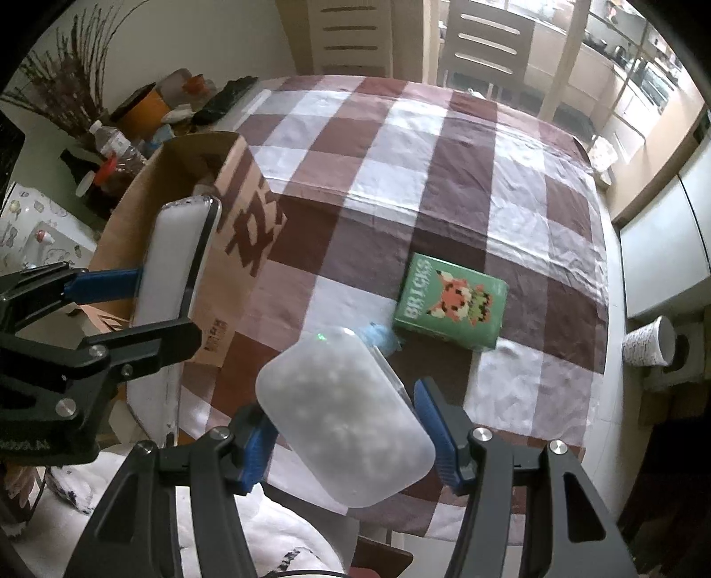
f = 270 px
Of point column 429, row 90 and point column 130, row 337, which is a longer way from the camera?
point column 429, row 90
Figure out whether point column 500, row 160 or point column 270, row 401 is nearer the camera.
point column 270, row 401
How far off is point column 500, row 160 from point column 501, row 355?
32.8 centimetres
